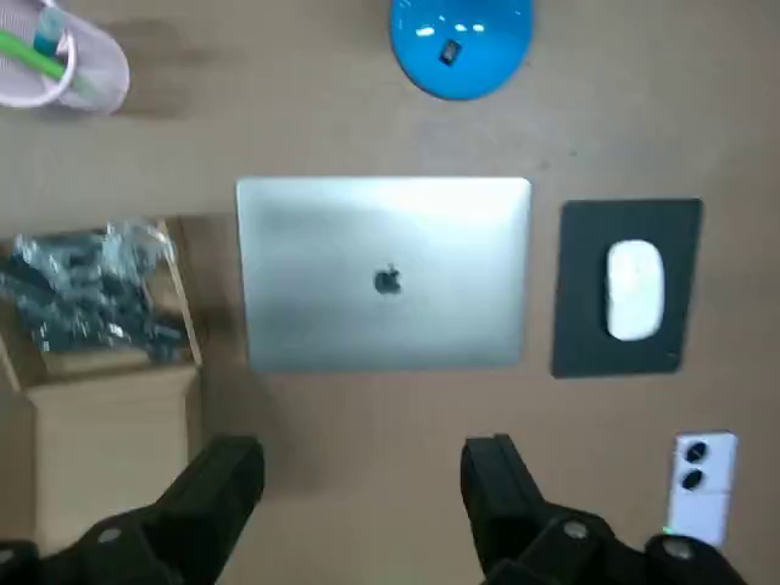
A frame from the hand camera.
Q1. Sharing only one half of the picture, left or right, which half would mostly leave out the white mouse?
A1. left

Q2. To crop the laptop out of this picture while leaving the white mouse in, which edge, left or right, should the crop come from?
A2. left

